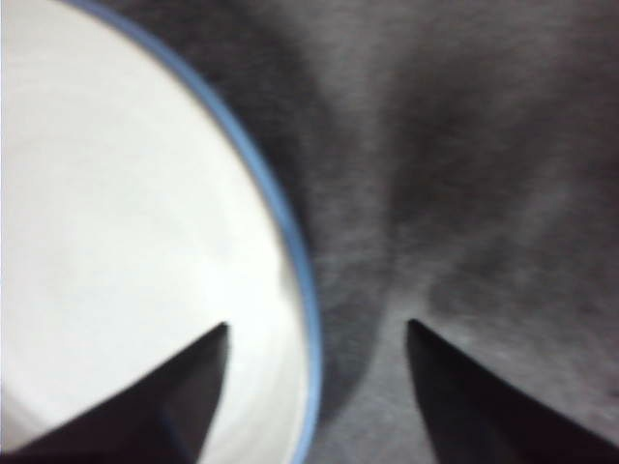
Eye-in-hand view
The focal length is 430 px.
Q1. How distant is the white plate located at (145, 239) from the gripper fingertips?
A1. approx. 7.4 cm

